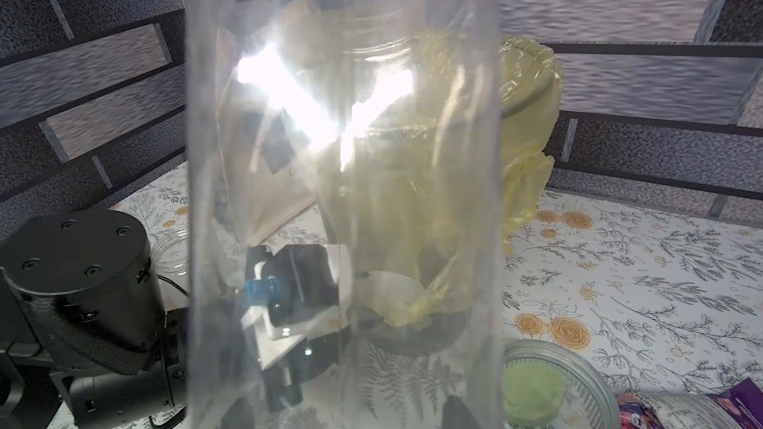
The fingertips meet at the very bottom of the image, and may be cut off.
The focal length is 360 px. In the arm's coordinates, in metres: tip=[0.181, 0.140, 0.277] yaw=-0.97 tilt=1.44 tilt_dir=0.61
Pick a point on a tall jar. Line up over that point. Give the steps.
Tall jar: pixel (336, 418)
Where the gripper would land: (345, 417)
Offset right in the picture: about 0.004 m
Offset up in the picture: about -0.023 m
Picture right, in the arm's axes = (cos(yaw), sin(yaw)) = (cos(-0.97), sin(-0.97)) = (0.565, -0.825)
Picture up, in the arm's axes = (-sin(yaw), cos(yaw)) = (0.825, 0.565)
Move = offset right * picture right + offset up * picture up = 0.004 * (0.565, -0.825) + (-0.023) * (0.825, 0.565) = (-0.017, -0.016) m
Target = tip + move = (0.181, 0.140) + (-0.017, -0.016) = (0.164, 0.124) m
Length of the move = sqrt((-0.017)^2 + (-0.016)^2) = 0.023 m
Lined up before the move (within 0.02 m)? 0.023 >= 0.02, so no
